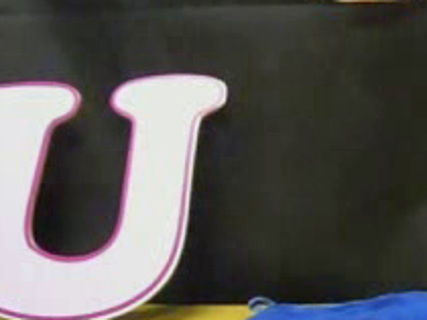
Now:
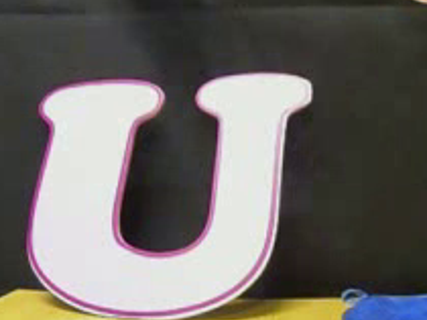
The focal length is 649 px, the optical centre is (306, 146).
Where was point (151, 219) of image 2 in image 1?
[67, 221]
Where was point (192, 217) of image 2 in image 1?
[104, 220]
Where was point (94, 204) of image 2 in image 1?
[8, 207]
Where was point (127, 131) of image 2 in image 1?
[42, 133]
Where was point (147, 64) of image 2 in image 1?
[64, 65]
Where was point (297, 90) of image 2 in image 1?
[212, 92]
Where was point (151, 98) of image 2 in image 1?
[67, 100]
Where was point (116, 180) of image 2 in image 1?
[31, 183]
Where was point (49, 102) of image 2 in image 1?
out of view
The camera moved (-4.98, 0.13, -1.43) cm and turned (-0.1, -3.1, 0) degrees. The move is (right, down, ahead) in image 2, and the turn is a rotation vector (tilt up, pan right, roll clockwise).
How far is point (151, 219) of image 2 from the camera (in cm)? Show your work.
In image 1: (67, 221)
Lens distortion: too large to triangulate
Depth by eye ≈ 65.5 cm
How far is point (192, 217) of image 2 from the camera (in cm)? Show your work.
In image 1: (104, 220)
Lens distortion: too large to triangulate
Depth by eye ≈ 65.3 cm
